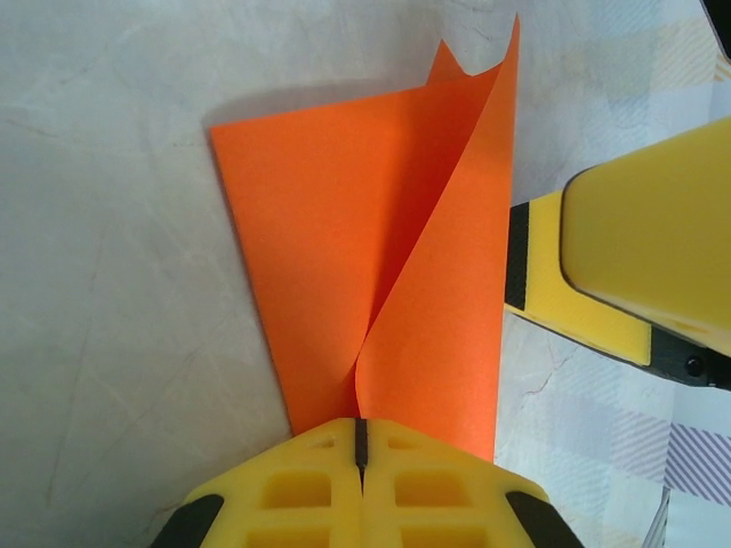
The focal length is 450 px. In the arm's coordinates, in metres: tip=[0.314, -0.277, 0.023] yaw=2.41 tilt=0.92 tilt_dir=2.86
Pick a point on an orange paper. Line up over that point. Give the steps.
Orange paper: at (369, 202)
Spot straight below the gripper: (344, 437)
Gap right in the picture ≈ 0.001 m
Gap up in the picture ≈ 0.050 m
Picture right, in the arm's axes = (cos(yaw), sin(yaw)) = (cos(2.41), sin(2.41)) = (-0.744, 0.668)
Picture up, in the arm's axes = (-sin(yaw), cos(yaw)) = (-0.668, -0.744)
Move = gap right * picture right + gap up * picture up = 0.001 * (-0.744, 0.668) + 0.050 * (-0.668, -0.744) = (-0.034, -0.037) m
Goal = tip + move = (0.314, -0.277) + (-0.034, -0.037) = (0.280, -0.314) m
Distance to move = sqrt((-0.034)^2 + (-0.037)^2) = 0.050 m
Lined up already (within 0.02 m)? 0.050 >= 0.02, so no
